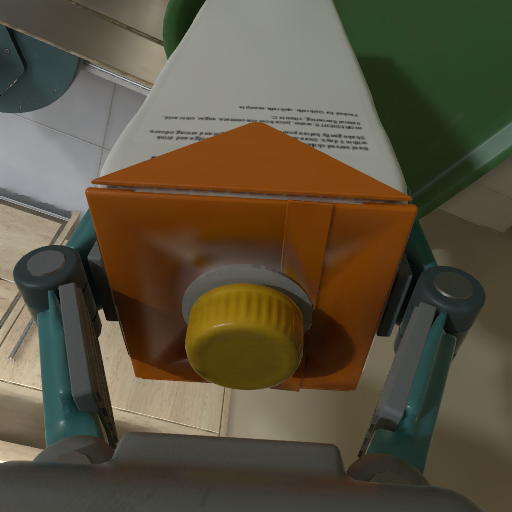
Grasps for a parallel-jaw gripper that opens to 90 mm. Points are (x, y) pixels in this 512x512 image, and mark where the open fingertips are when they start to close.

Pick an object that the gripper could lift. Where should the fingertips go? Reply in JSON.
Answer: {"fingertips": [[246, 209], [252, 392]]}

